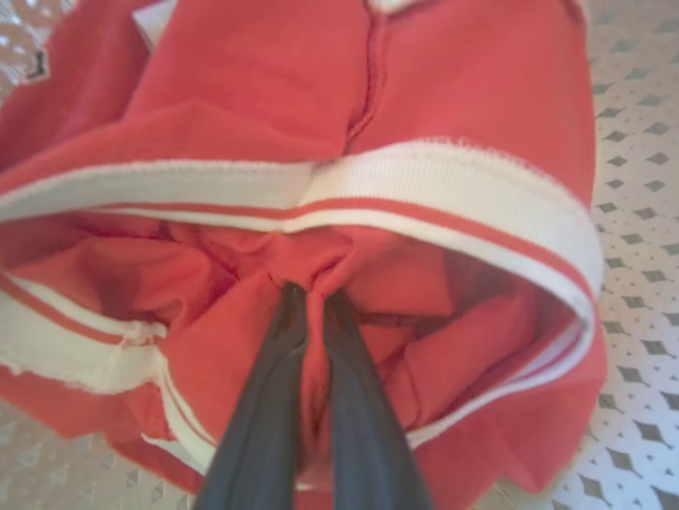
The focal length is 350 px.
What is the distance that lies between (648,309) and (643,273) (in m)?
0.015

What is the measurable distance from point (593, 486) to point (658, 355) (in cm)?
5.2

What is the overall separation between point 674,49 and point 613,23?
38 mm

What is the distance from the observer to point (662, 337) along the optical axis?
0.127 m

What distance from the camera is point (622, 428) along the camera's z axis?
121mm

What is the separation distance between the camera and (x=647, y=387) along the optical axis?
0.123 metres

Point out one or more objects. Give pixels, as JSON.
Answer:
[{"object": "red clothing", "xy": [469, 85]}]

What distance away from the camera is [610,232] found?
0.157m

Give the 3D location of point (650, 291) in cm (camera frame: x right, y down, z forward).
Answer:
(12.1, 1.4, 13.6)

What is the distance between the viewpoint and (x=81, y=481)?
0.141 meters

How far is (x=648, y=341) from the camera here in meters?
0.130

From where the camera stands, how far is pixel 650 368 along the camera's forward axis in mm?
125

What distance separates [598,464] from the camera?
121 mm

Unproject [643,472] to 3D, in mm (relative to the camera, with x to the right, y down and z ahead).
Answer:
(98, 70, 111)
